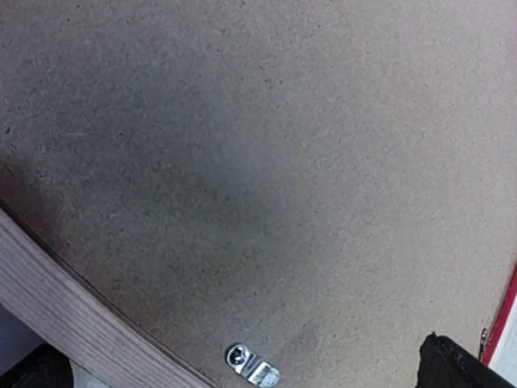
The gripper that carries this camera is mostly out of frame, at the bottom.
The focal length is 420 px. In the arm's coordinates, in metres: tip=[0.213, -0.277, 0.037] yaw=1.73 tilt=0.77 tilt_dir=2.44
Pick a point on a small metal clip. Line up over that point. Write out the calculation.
Small metal clip: pixel (258, 371)
Spot straight below the gripper: (196, 341)
Error right in the image ≈ 0.022 m
Error up in the image ≈ -0.017 m
Image right, in the arm's axes = (cos(yaw), sin(yaw)) = (cos(1.73), sin(1.73)) = (-0.159, 0.987)
Image up, in the arm's axes = (-sin(yaw), cos(yaw)) = (-0.987, -0.159)
Move = error right × image right + error up × image up = 0.022 × (-0.159, 0.987) + (-0.017) × (-0.987, -0.159) = (0.013, 0.024) m
Goal = tip + move = (0.213, -0.277) + (0.013, 0.024) = (0.226, -0.253) m
Distance to move = √(0.013² + 0.024²) = 0.027 m
Lined up before the move (within 0.02 m)? 0.027 ≥ 0.02, so no
